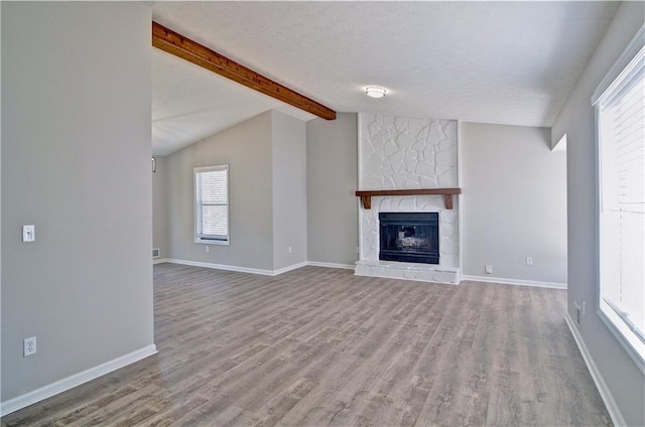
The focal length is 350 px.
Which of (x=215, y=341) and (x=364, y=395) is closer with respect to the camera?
(x=364, y=395)

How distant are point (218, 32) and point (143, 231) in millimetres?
1971

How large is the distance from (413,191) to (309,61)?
3.20 meters

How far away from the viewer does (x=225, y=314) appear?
413 cm

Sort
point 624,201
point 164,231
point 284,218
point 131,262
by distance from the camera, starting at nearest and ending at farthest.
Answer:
point 624,201
point 131,262
point 284,218
point 164,231

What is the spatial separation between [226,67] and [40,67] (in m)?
1.97

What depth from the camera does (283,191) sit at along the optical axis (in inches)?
261

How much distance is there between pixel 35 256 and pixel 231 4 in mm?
2316

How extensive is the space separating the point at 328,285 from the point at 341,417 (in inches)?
134

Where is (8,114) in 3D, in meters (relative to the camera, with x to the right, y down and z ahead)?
(-1.97, -0.62, 2.20)

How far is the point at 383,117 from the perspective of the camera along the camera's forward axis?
21.3 ft

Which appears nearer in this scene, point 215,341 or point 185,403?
point 185,403

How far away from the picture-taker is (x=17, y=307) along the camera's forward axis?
2.25 m

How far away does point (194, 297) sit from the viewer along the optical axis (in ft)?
16.1

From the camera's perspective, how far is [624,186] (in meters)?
2.08

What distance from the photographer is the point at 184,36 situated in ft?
11.5

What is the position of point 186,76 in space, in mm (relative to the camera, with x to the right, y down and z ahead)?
(-1698, -1723, 4387)

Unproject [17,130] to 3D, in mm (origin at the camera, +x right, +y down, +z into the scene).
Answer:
(-1954, -533, 2244)

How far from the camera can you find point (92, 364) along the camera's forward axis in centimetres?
264

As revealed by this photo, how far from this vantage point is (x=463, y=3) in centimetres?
219

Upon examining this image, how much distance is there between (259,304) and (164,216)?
459 centimetres

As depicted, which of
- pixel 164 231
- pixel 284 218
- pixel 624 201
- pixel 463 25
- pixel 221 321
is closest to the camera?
pixel 624 201

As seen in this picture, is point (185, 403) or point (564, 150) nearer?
point (185, 403)
